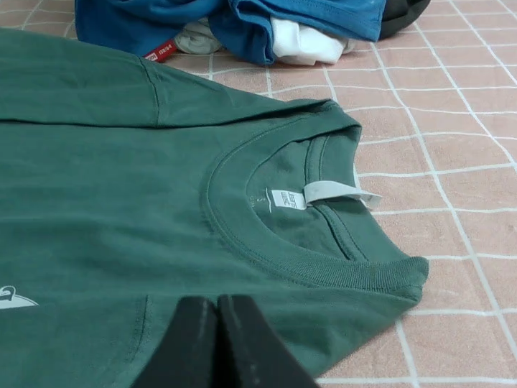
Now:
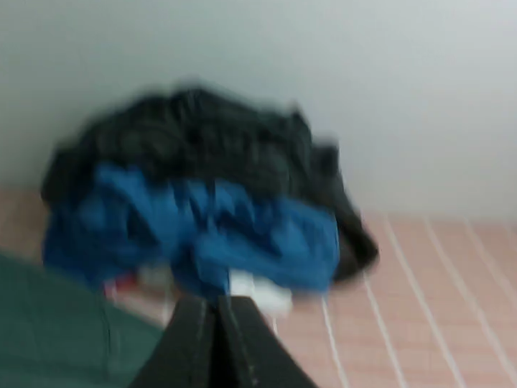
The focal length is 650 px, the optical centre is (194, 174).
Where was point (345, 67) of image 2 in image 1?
out of view
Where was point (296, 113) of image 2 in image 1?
out of view
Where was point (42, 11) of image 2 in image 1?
out of view
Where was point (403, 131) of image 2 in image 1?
out of view
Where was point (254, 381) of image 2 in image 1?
on the gripper
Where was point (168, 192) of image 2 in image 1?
out of view
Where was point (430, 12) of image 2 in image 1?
out of view
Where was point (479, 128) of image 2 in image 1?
out of view
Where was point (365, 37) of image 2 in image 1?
out of view
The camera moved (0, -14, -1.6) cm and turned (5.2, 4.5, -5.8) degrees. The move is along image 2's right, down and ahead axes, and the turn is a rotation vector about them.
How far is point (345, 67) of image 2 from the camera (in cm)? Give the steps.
Same point in image 1: out of view, so can't triangulate
Estimated depth: about 57.1 cm
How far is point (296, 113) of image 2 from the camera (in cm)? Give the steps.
Same point in image 1: out of view, so can't triangulate
Estimated depth: about 57.8 cm
